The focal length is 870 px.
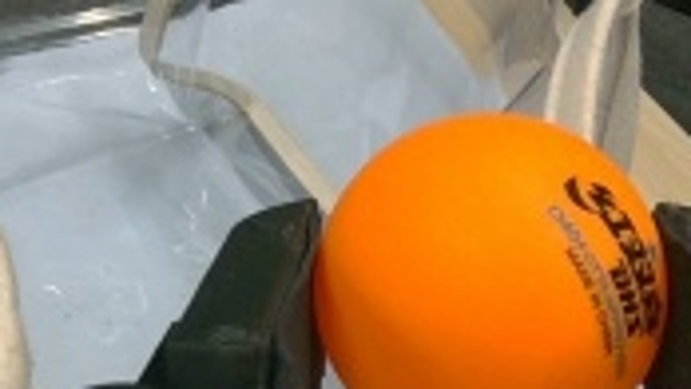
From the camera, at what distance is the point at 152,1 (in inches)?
13.05

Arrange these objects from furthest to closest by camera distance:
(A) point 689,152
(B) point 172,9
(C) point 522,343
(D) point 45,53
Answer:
(A) point 689,152, (D) point 45,53, (B) point 172,9, (C) point 522,343

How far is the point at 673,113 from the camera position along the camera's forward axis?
1355mm

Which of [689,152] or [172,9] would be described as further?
[689,152]

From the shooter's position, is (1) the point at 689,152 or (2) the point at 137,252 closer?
(2) the point at 137,252

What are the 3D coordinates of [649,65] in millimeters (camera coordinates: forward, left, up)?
(1418, -511, 216)

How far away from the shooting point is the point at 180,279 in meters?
0.35

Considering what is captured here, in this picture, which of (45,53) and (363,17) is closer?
(45,53)

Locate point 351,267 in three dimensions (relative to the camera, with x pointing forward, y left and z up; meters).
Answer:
(0.078, -0.001, -0.007)

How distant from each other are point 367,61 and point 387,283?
0.37m

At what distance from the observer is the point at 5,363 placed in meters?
0.12

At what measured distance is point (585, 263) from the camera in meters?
0.07

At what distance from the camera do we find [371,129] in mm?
409

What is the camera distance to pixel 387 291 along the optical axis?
0.07 meters

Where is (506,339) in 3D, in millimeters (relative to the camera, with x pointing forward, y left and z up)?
(69, -13, -12)

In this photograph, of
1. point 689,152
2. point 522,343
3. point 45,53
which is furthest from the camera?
point 689,152

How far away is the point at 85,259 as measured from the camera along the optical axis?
35.0 centimetres

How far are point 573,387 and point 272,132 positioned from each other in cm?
32.7

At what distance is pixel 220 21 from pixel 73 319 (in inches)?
6.86

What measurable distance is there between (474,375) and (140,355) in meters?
0.27

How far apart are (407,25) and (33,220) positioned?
0.693 ft

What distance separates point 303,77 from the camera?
16.72 inches

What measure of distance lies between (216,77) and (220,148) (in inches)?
1.24
